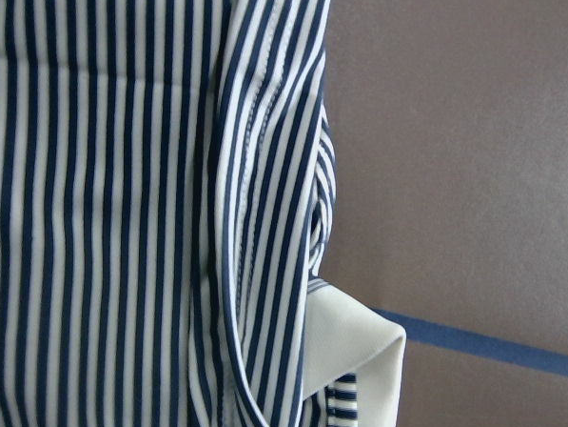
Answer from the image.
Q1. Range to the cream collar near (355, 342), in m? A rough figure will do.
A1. 0.16

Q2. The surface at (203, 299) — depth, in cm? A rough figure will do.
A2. 15

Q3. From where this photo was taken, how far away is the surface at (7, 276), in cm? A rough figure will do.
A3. 14

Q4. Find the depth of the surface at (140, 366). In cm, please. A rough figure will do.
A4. 15

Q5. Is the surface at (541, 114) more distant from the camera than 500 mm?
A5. nope

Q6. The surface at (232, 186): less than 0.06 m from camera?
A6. nope

